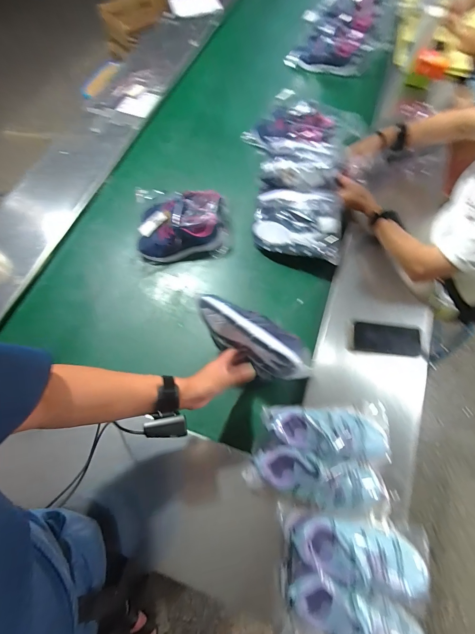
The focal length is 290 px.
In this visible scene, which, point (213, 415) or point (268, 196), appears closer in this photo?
point (213, 415)

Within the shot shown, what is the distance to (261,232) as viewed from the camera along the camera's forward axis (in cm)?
82.3

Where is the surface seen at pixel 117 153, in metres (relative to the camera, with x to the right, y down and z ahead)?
(-0.421, -0.573, 1.024)

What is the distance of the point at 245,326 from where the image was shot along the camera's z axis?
56.5 cm

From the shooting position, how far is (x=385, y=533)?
52.4cm

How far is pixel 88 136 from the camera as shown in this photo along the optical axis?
99.8 cm

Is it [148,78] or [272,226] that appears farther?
[148,78]

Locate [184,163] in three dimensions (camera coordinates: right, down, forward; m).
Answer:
(-0.199, -0.577, 1.099)

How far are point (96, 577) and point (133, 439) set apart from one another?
0.22 metres

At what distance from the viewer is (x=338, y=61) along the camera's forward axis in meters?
1.17

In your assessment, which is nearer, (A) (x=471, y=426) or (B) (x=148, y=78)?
(B) (x=148, y=78)

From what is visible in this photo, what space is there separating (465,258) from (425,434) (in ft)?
3.26

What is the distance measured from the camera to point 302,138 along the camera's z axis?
928 millimetres

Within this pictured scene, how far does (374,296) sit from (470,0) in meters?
1.37

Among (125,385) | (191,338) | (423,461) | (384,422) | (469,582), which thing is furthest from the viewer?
(423,461)

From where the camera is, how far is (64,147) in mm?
977

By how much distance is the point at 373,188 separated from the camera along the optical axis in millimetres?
1002

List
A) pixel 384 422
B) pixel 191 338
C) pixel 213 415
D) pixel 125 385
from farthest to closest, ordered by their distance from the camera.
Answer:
1. pixel 191 338
2. pixel 213 415
3. pixel 384 422
4. pixel 125 385

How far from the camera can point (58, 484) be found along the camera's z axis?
58.4cm

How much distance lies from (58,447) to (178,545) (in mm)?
336

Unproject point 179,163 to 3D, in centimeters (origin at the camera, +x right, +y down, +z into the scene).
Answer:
(-21.7, -57.3, 108.9)

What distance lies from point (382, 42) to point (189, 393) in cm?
157.1

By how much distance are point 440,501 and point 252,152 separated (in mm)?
1577
